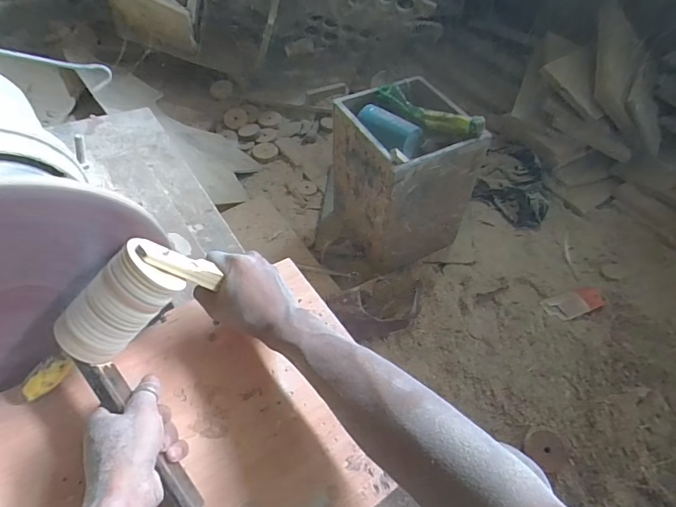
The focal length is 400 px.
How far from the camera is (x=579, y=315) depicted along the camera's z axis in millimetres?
881

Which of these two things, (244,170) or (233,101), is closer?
(244,170)

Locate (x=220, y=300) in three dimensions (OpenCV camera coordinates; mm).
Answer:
(-119, 48, 411)

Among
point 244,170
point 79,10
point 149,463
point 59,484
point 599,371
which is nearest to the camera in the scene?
point 149,463

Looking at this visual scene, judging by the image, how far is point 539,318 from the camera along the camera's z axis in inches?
34.04

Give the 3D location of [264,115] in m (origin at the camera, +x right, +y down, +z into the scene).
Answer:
(-0.236, -0.443, 1.300)

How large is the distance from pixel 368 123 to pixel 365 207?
16.2 centimetres

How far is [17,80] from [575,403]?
1.606 m

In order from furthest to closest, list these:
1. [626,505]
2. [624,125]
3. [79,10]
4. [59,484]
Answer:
[79,10] → [624,125] → [626,505] → [59,484]

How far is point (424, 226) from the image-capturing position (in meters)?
0.831

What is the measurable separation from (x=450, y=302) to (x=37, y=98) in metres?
1.243

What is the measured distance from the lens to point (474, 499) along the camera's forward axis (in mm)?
254

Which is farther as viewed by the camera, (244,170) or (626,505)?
(244,170)

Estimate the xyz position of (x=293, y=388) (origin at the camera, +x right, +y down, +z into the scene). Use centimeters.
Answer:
(-4.9, 14.7, 44.1)

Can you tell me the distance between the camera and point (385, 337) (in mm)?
784

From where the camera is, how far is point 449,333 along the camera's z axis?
829 mm

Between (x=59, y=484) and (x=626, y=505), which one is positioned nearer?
(x=59, y=484)

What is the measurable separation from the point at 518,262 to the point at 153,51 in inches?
46.46

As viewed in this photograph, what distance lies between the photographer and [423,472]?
0.915ft

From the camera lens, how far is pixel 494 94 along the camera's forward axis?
143.8 cm

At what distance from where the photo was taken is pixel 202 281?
39.7 centimetres

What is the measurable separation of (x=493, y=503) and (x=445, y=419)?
57mm

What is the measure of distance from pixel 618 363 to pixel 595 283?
0.209 metres
